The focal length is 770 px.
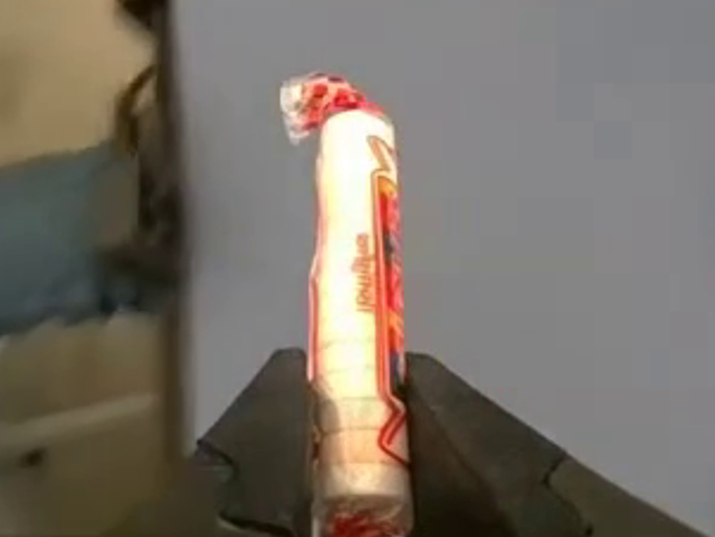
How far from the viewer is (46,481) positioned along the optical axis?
1.109 m

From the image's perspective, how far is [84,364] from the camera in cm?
115.0

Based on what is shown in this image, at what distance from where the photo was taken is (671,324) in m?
0.297

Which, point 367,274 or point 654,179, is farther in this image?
point 654,179

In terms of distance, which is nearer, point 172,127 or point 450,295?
point 450,295

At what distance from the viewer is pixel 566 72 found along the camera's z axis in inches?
13.16

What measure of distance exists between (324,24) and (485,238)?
5.39 inches

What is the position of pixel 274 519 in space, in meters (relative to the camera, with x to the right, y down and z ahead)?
(-0.007, 0.020, 0.061)

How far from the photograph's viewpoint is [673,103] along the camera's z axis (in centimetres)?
31.9

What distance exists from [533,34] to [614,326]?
0.437 feet

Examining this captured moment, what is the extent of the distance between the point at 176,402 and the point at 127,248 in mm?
75

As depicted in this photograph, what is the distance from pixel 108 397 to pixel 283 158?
86.6 centimetres

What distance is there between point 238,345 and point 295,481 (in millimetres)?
279

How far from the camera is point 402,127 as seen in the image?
0.349 meters

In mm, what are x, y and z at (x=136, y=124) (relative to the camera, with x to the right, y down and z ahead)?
(-106, -69, 361)

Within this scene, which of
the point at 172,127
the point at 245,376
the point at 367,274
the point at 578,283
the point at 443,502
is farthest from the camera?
the point at 172,127

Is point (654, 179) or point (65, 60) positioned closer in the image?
point (654, 179)

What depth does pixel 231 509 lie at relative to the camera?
0.063 metres

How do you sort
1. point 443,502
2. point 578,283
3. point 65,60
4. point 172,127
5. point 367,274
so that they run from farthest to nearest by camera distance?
point 65,60 > point 172,127 > point 578,283 > point 367,274 > point 443,502

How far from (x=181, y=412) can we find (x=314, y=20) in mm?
199

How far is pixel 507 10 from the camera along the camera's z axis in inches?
13.76

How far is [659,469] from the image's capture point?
286 millimetres

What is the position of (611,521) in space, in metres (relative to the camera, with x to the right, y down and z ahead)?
(0.020, 0.020, 0.065)
